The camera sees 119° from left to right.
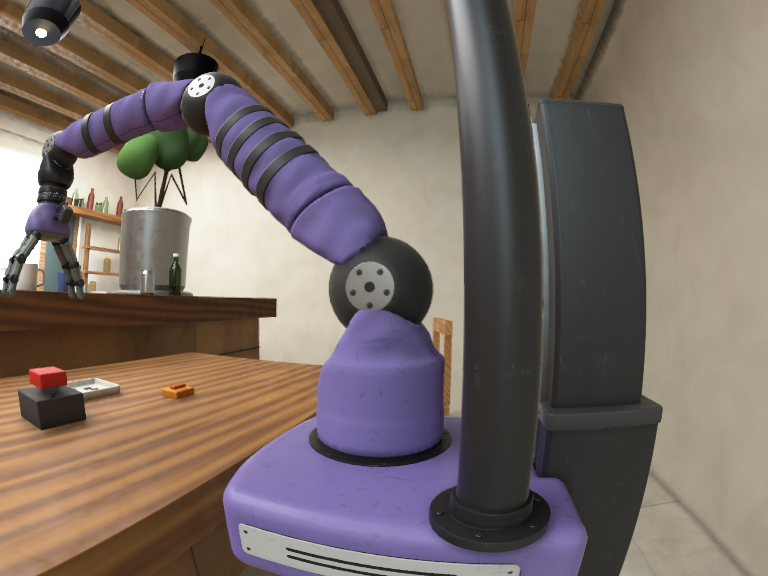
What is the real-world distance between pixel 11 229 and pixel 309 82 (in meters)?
3.624

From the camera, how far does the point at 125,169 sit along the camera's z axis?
1.674 metres

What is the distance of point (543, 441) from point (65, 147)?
2.587 ft

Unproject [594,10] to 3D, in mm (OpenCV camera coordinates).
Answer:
(1429, -1884, 1720)

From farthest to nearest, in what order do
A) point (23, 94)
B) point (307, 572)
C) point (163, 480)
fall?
point (23, 94), point (163, 480), point (307, 572)

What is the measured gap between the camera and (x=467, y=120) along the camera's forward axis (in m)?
0.224

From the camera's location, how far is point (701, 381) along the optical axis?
4.271 ft

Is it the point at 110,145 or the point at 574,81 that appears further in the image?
the point at 574,81

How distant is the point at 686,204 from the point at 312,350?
3.377 m

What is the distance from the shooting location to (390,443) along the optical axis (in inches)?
13.08

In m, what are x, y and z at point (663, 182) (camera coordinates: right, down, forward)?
(1.645, -0.621, 1.680)

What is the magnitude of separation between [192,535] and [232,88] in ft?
1.851

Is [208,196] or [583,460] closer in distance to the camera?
[583,460]

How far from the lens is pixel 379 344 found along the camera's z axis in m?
0.347

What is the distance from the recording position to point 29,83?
2006 mm

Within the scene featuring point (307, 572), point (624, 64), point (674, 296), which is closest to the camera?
point (307, 572)

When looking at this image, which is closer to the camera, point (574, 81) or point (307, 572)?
point (307, 572)

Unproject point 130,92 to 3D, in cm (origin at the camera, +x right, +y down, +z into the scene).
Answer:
(-242.8, -187.2, 260.8)

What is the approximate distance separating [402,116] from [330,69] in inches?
36.19

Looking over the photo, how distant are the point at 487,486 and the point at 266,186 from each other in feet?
1.194

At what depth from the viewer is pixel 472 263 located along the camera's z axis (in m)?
0.222

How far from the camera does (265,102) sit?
10.592ft

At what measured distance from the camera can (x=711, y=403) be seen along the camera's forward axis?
1188 millimetres
